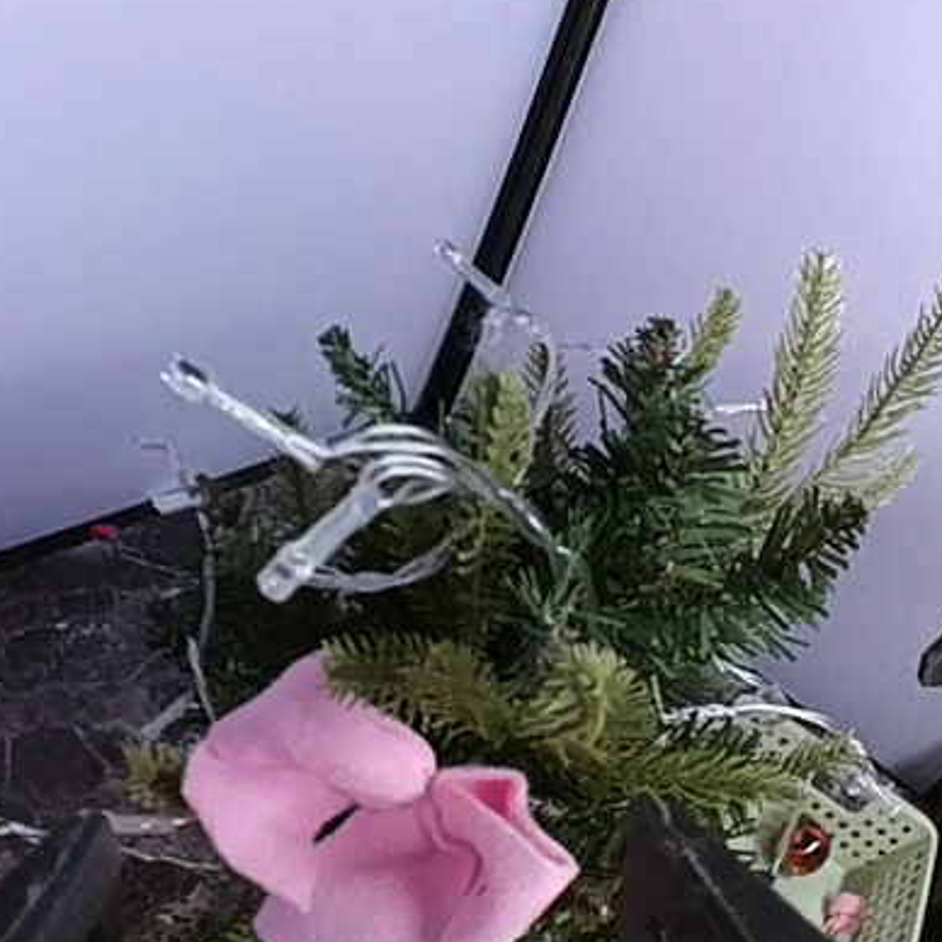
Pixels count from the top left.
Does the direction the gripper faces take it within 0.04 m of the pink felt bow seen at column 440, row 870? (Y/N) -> N
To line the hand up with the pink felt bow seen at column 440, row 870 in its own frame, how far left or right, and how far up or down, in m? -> right by 0.018 m, down by 0.081 m
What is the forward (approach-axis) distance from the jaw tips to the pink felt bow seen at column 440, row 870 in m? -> 0.054 m
